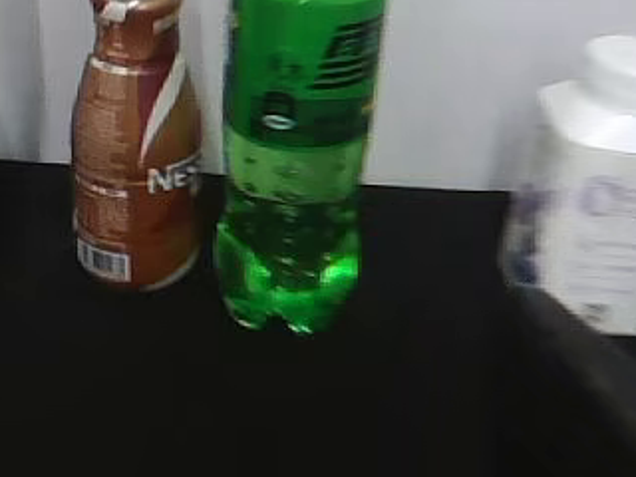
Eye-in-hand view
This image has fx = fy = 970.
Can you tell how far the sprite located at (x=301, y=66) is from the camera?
15.2 inches
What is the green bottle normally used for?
Holding a drink
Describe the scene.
Three containers stand on a black surface in front of a pale background. There is a brown bottle on the left, a shiny green one in the middle and a white one with a white cap at the right edge. The picture is a little blurry, and the tops of some items are cut off.
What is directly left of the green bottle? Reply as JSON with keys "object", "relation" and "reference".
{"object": "brown bottle", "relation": "left of", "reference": "green bottle"}
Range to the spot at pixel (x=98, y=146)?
17.6 inches
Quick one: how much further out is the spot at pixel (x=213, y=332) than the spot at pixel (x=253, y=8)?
4.2 inches
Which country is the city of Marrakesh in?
Morocco
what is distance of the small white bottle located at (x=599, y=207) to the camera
18.4 inches
